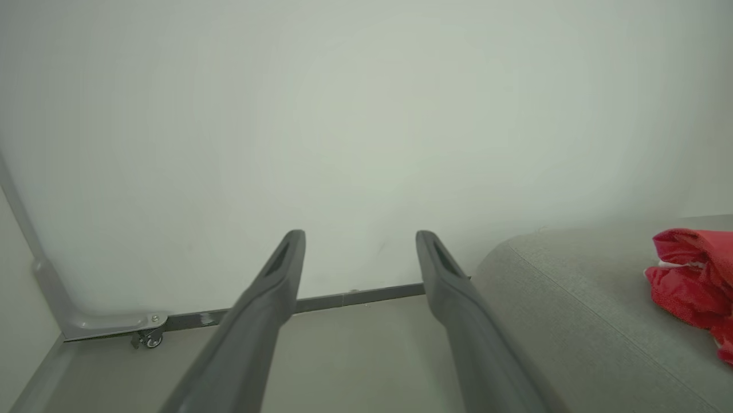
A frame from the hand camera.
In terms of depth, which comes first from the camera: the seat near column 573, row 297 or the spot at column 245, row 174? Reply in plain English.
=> Of the seat near column 573, row 297 and the spot at column 245, row 174, the one in front from the camera's view is the seat near column 573, row 297.
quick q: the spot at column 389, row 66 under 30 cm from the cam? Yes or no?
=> No.
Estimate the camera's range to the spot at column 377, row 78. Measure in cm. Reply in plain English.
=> By my estimate, the spot at column 377, row 78 is 60.2 cm from the camera.
